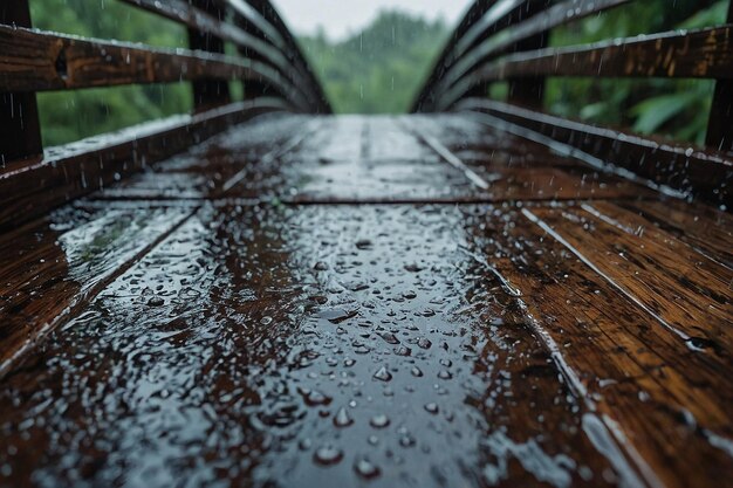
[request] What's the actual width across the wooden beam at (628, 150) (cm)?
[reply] My estimate is 11.1 cm.
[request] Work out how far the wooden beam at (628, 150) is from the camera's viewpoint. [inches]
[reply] Looks like 92.7 in.
